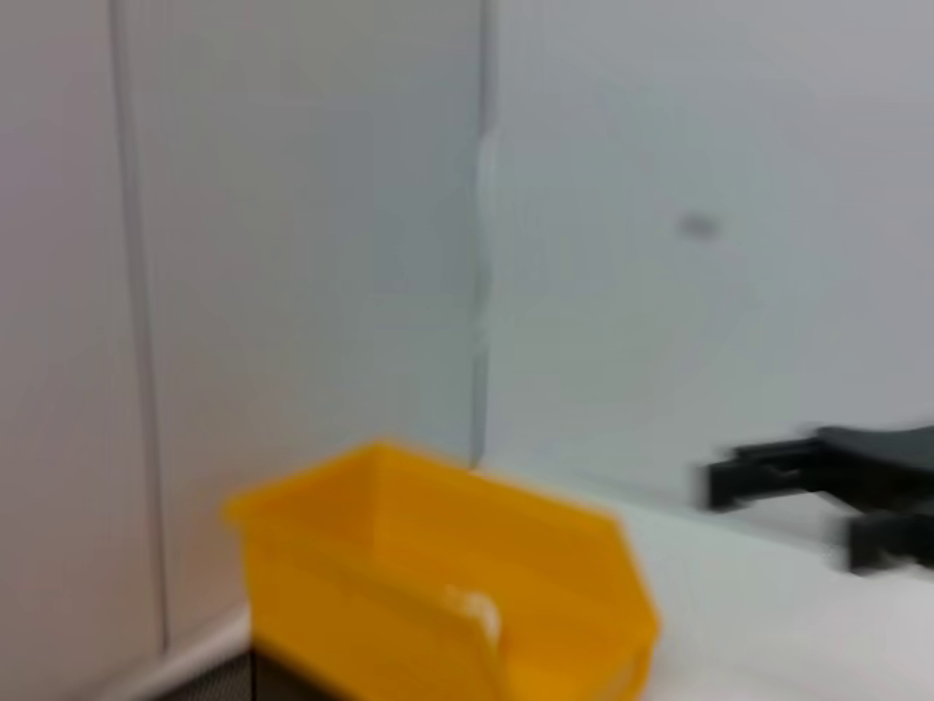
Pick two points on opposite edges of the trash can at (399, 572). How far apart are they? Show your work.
Actual size ≈ 22.8 cm
Edges: (245, 572), (638, 572)
Apparent size = 638 - 245 = 393 px
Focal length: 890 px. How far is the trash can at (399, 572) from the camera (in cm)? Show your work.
Distance from the camera = focal length · actual size / apparent size = 890 · 22.8 / 393 = 51.6 cm
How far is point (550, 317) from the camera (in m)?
0.844
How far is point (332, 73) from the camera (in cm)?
63.0
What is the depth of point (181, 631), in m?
0.580
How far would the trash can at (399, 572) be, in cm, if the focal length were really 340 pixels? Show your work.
Distance from the camera = focal length · actual size / apparent size = 340 · 22.8 / 393 = 19.7 cm
